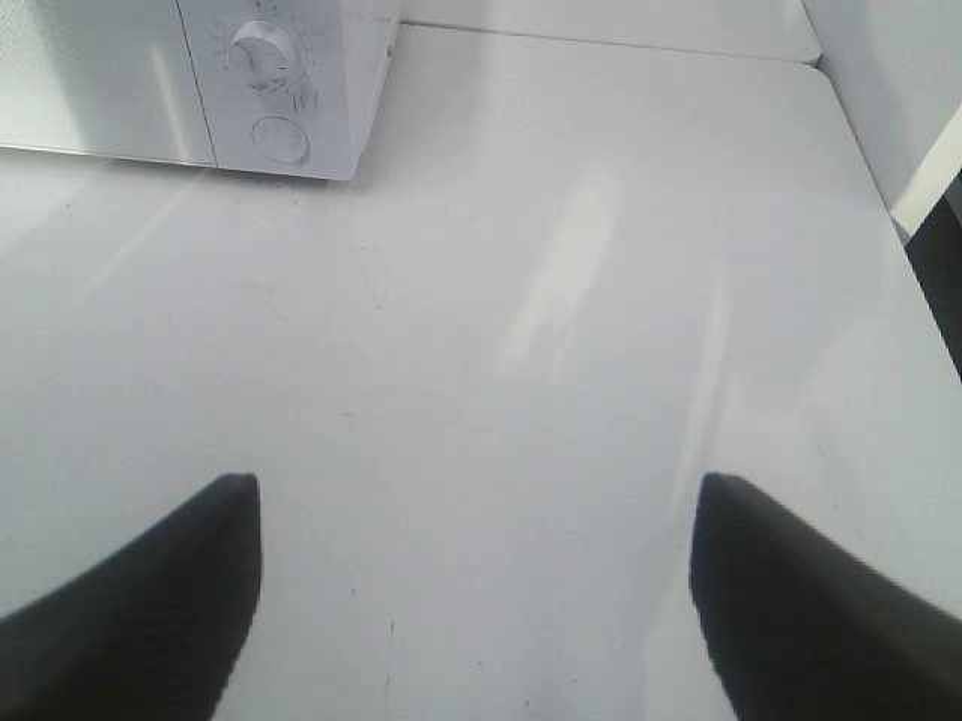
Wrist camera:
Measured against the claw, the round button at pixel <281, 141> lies left.
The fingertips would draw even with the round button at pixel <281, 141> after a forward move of forty-one centimetres.
